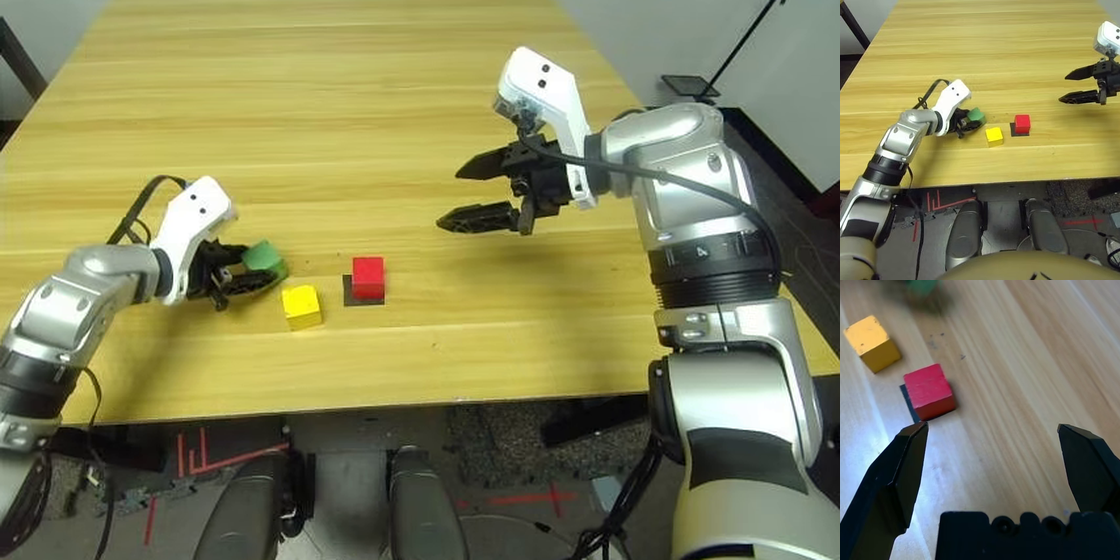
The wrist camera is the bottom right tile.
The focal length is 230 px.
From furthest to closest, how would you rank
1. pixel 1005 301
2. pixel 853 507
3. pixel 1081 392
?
1. pixel 1005 301
2. pixel 1081 392
3. pixel 853 507

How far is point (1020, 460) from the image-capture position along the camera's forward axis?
0.246 metres

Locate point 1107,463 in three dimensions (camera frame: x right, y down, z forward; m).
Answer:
(0.048, 0.016, 0.087)

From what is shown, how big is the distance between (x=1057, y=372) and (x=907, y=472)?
24.0 cm

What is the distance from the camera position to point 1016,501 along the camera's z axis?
0.232 m

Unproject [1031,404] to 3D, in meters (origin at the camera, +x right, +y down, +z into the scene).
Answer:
(0.059, -0.019, 0.267)

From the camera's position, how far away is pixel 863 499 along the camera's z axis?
7.2 centimetres

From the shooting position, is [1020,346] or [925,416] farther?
[1020,346]

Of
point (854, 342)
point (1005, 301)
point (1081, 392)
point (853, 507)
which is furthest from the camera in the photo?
point (1005, 301)

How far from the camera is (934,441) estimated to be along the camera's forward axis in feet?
0.818

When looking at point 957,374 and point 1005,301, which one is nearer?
point 957,374

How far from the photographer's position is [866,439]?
0.246 m

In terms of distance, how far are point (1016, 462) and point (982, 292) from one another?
9.28 inches

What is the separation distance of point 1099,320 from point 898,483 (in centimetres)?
33.5

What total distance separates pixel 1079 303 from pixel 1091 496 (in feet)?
1.017

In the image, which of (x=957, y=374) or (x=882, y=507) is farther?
(x=957, y=374)

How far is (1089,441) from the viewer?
9.9 cm

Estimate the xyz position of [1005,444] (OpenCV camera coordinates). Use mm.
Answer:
(28, 26, 251)

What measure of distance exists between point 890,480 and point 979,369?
8.58 inches

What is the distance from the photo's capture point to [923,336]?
0.291m

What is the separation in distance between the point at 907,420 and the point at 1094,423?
209mm

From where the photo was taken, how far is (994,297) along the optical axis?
1.036 ft

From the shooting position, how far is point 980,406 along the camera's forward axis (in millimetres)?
264
